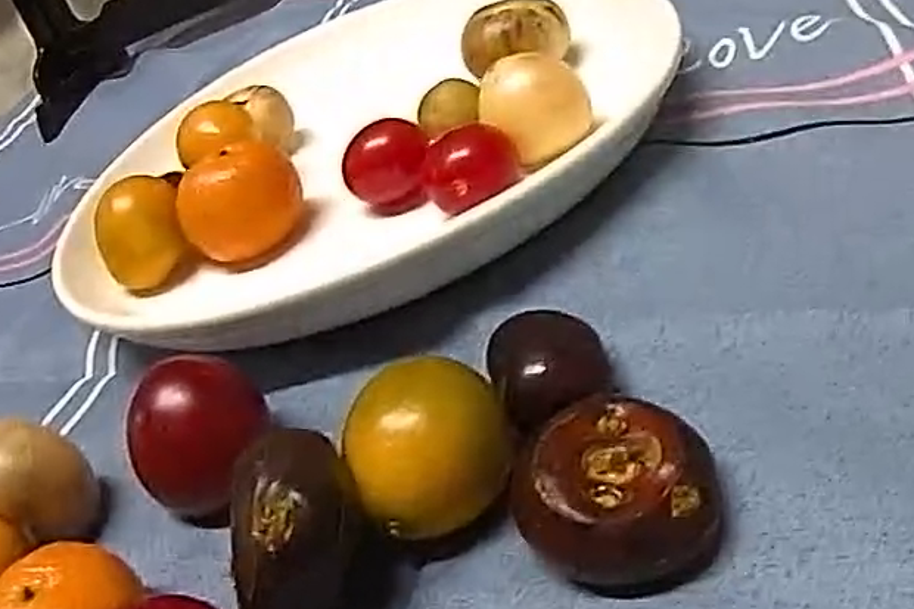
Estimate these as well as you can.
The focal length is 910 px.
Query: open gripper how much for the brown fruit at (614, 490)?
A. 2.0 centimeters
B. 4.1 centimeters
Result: B
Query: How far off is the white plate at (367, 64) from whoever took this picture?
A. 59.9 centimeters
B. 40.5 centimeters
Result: B
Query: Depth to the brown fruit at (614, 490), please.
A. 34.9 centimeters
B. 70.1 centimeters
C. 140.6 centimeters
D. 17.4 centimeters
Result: D
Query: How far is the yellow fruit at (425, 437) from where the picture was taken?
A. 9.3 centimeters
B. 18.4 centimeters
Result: B
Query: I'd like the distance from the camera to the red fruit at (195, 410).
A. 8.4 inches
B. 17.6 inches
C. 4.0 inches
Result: A
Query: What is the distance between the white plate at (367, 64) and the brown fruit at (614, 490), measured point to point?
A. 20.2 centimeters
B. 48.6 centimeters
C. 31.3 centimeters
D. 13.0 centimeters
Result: C
